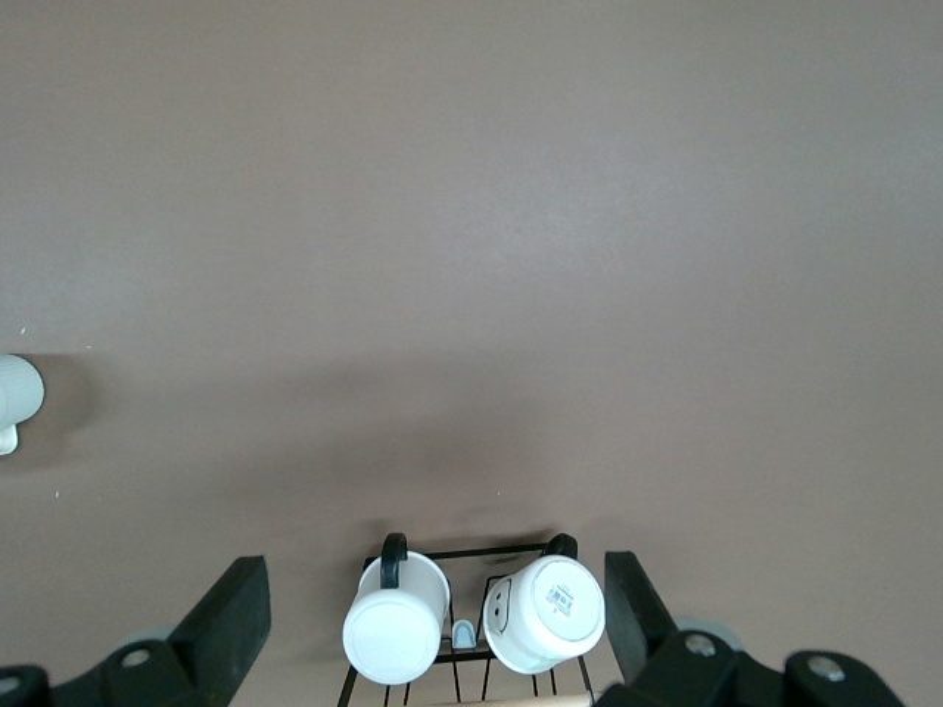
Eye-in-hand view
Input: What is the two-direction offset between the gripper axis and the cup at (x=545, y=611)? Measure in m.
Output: right: 0.076 m and down: 0.206 m
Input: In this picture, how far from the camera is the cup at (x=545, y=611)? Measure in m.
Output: 0.503 m
